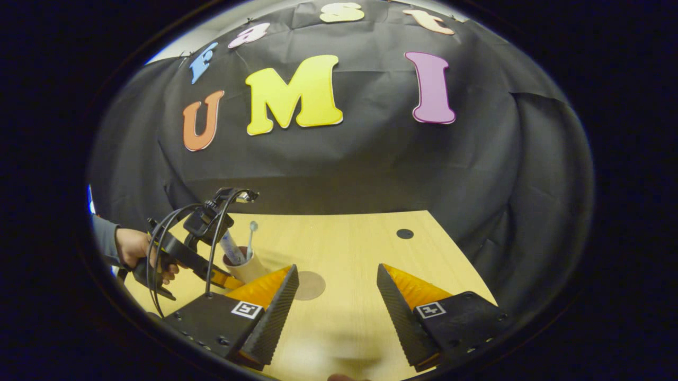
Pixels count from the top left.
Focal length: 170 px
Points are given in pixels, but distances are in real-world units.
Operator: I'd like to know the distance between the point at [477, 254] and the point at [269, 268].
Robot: The estimated distance from the point at [269, 268] to the point at [477, 254] is 37.6 in.
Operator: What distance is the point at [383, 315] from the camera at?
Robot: The point at [383, 315] has a depth from the camera of 10.0 in.
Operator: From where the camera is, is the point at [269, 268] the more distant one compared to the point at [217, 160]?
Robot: no
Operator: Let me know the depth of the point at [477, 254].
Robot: The depth of the point at [477, 254] is 24.5 in.
